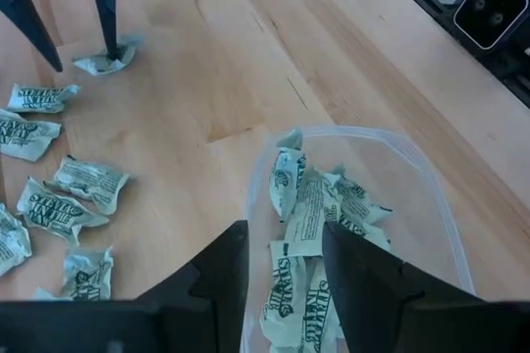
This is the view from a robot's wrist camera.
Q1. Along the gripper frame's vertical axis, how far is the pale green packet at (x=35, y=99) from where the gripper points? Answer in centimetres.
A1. Up: 3.2 centimetres

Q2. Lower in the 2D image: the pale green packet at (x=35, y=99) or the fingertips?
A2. The fingertips

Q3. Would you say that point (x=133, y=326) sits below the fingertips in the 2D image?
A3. Yes

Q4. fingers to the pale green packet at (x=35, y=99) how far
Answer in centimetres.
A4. Approx. 21.8 centimetres

